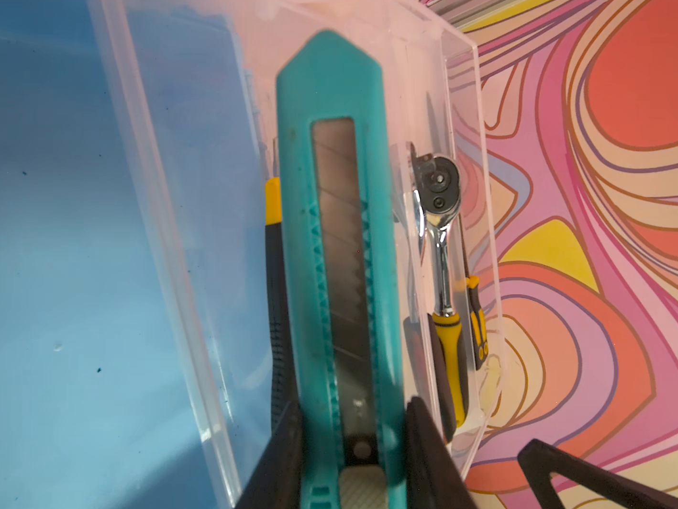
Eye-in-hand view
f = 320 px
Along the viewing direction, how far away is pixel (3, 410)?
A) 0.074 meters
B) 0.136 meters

B

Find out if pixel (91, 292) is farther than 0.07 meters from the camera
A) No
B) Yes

B

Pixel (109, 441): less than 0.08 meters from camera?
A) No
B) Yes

A

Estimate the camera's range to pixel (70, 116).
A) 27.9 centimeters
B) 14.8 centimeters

B

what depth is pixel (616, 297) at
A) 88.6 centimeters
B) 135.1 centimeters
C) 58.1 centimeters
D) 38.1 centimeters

D

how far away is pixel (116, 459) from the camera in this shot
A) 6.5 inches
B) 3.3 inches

A

